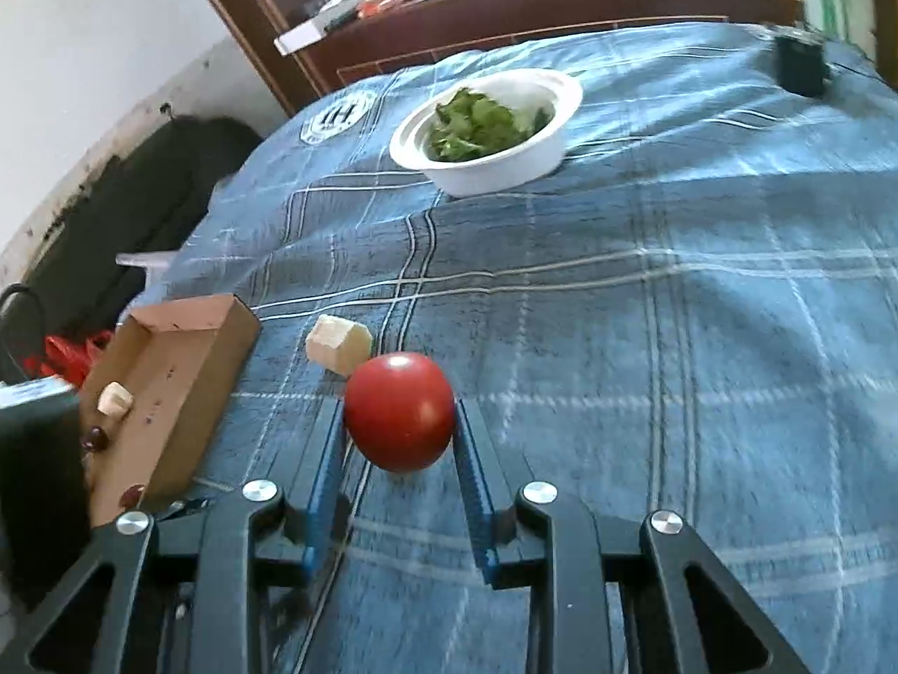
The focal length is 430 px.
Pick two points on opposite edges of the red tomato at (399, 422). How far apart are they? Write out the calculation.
Physical size: about 3.3 cm
Opposite edges: (399, 352), (399, 472)
Size in pixels = 472 - 352 = 120 px
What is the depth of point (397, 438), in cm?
10.5
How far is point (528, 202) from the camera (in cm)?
26.2
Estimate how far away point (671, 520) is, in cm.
6.1
